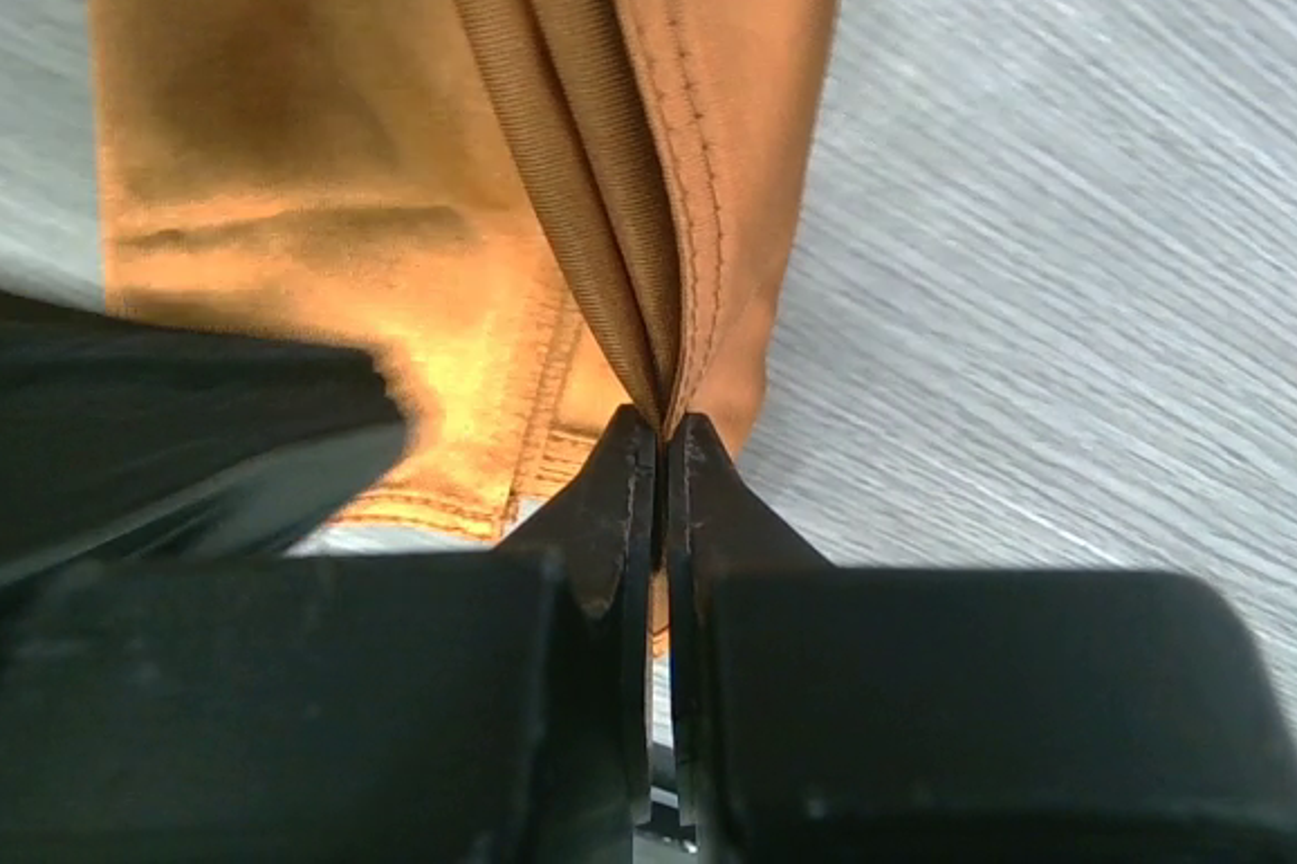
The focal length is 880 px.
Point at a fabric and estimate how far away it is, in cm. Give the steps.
Location: (373, 111)
Endpoints: (99, 162), (804, 162)
Span in the image = 804 - 99 = 705 px
Real span ≈ 11.6 cm
Depth = focal length * real span / span in the image = 880 * 11.6 / 705 = 14.5 cm
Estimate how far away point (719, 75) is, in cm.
11.9
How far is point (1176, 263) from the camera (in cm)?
16.3
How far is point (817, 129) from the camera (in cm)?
14.9
